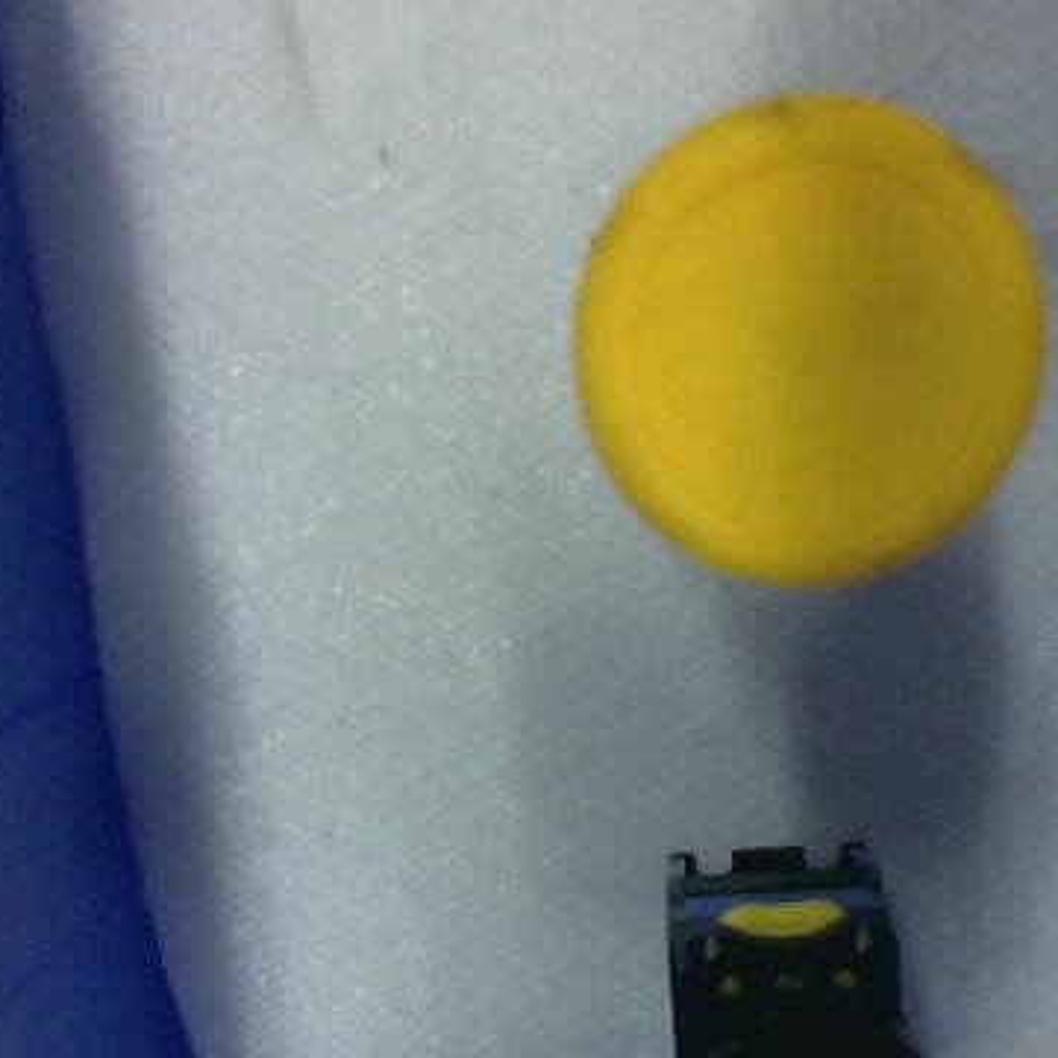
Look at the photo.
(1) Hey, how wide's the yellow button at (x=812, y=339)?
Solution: That'd be about 3.9 cm.
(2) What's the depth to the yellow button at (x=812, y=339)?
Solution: 11.2 cm or so.
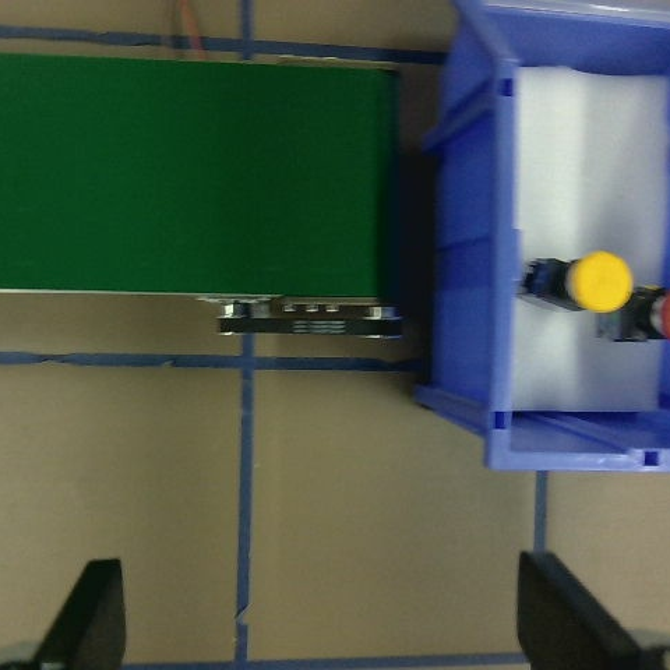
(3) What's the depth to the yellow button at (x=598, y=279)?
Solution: 41.0 cm or so.
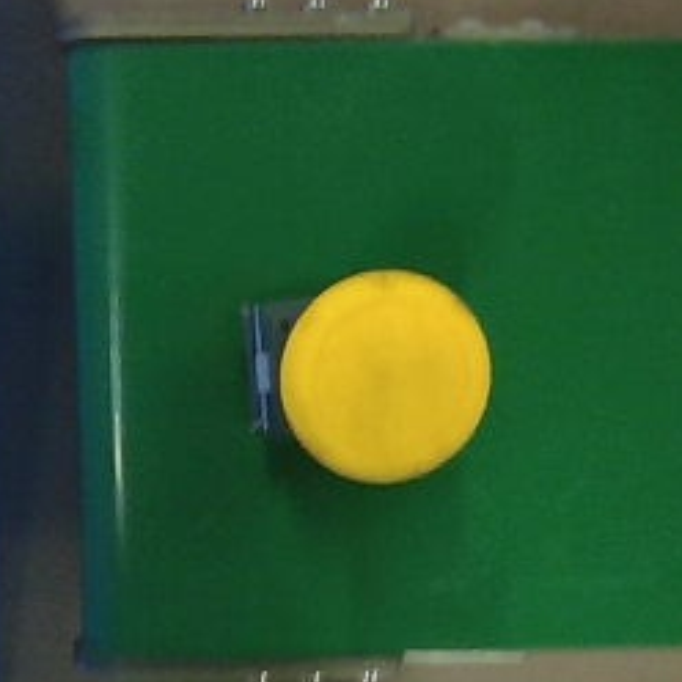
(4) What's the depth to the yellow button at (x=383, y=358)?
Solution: 26.7 cm or so.
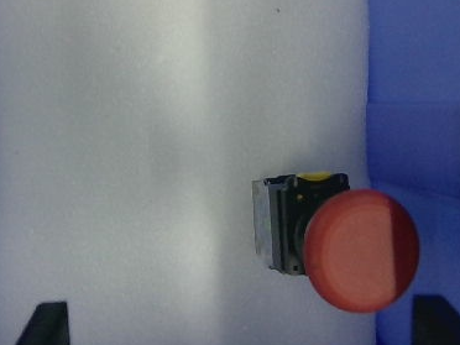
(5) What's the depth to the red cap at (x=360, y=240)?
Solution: 18.4 cm or so.
